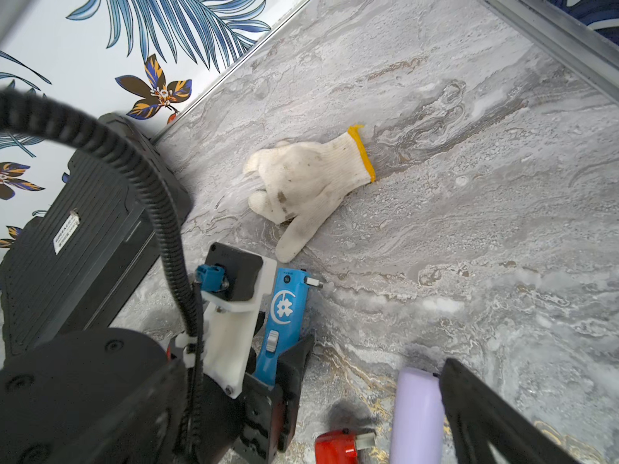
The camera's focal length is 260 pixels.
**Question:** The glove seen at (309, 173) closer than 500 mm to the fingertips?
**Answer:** yes

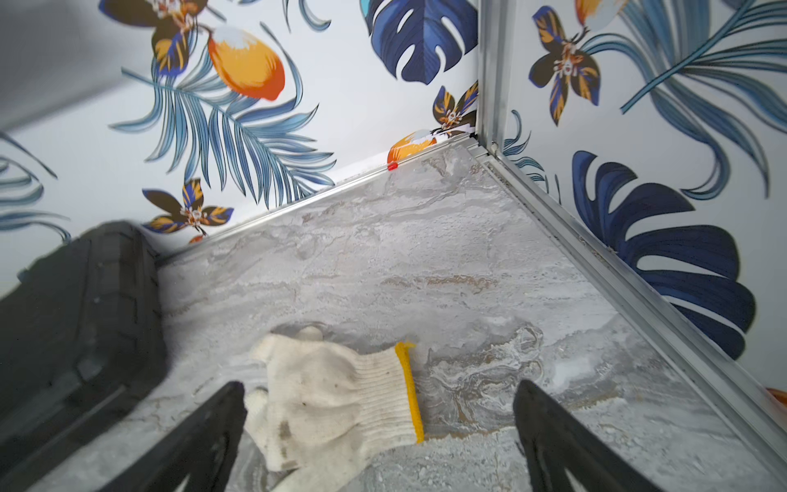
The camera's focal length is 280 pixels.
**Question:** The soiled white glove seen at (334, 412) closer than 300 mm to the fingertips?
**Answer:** yes

